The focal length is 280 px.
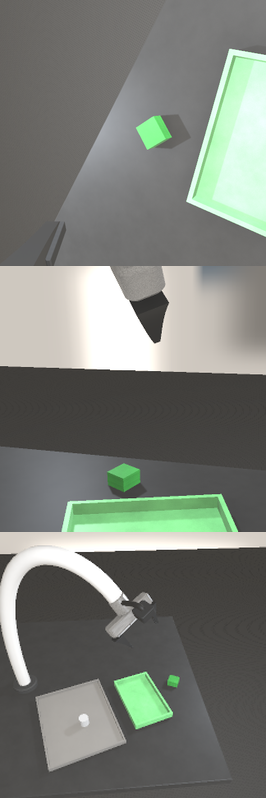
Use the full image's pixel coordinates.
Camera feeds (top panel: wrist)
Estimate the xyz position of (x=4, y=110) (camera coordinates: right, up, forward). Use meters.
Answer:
(-0.941, 0.168, 2.118)

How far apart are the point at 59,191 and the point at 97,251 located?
143.9 centimetres

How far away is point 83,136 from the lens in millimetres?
1754

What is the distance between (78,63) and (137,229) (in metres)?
1.404

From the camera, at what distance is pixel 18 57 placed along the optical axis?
1984 mm

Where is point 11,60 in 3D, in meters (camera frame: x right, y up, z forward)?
(-0.845, 0.510, 2.022)

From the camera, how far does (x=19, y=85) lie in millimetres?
2009

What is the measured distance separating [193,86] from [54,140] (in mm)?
1594

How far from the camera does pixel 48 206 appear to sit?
1975 millimetres

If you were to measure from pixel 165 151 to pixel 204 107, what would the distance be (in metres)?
0.093

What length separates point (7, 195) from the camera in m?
2.200

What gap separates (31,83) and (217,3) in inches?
69.13

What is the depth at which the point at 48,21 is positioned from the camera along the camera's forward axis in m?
1.810

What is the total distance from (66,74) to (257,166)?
157.3 centimetres

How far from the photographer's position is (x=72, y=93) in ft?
5.789

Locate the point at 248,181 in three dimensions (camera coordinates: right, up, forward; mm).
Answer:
(158, -66, 382)

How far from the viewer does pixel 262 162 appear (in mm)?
370

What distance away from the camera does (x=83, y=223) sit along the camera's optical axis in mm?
551
